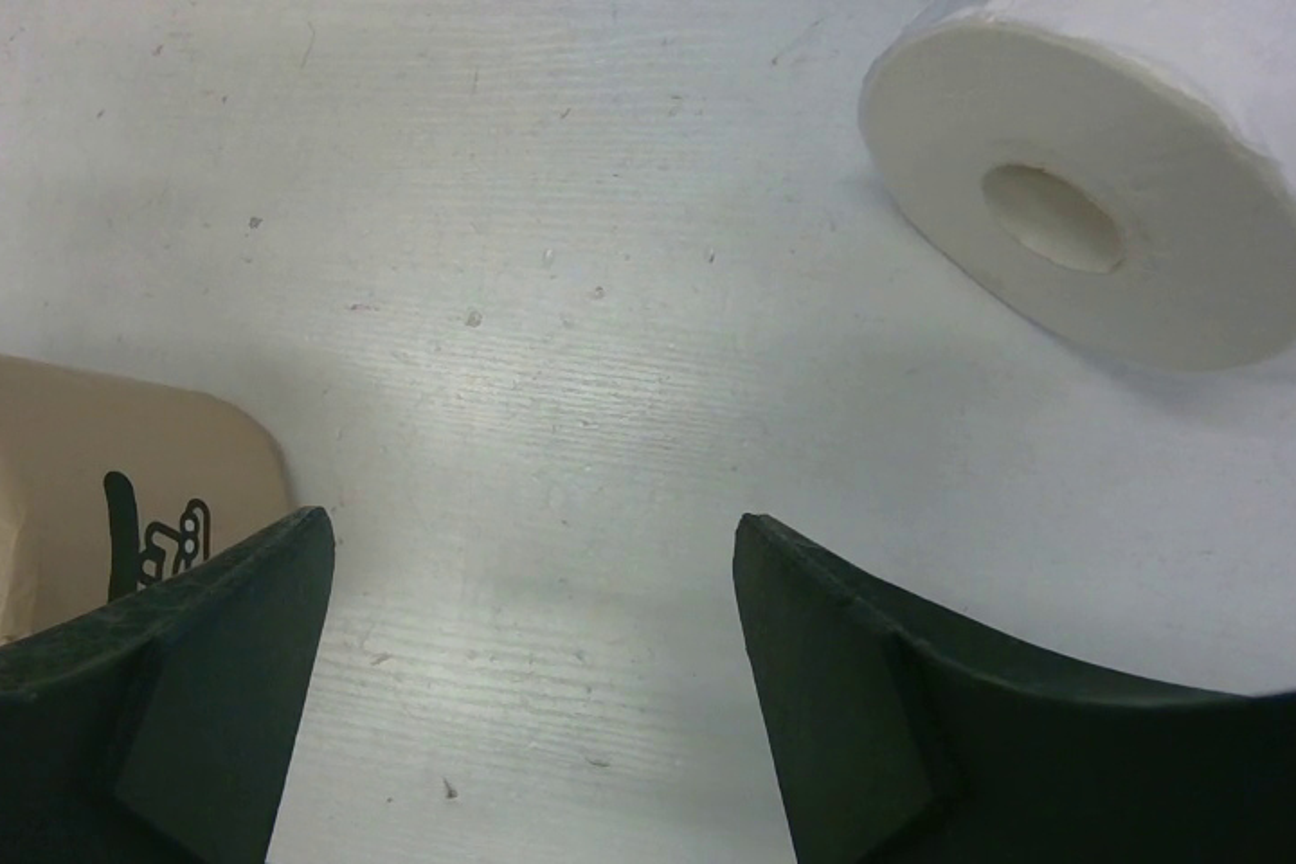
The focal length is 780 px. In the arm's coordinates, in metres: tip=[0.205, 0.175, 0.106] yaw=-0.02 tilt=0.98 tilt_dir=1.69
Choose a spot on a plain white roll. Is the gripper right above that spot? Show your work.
Plain white roll: pixel (1089, 126)
Where the gripper would land: (604, 517)
Error right in the picture: about 0.108 m
Error up in the picture: about 0.077 m
Picture right, in the arm's axes = (cos(yaw), sin(yaw)) = (cos(-0.02), sin(-0.02)) = (1.000, -0.020)
Picture up, in the arm's axes = (-sin(yaw), cos(yaw)) = (0.020, 1.000)
Move = error right * picture right + error up * picture up = 0.108 * (1.000, -0.020) + 0.077 * (0.020, 1.000) = (0.110, 0.075) m
Target = tip + move = (0.205, 0.175) + (0.110, 0.075) = (0.315, 0.250) m
Length of the move = sqrt(0.110^2 + 0.075^2) = 0.133 m
Lined up (within 0.02 m)? 0.133 >= 0.02, so no
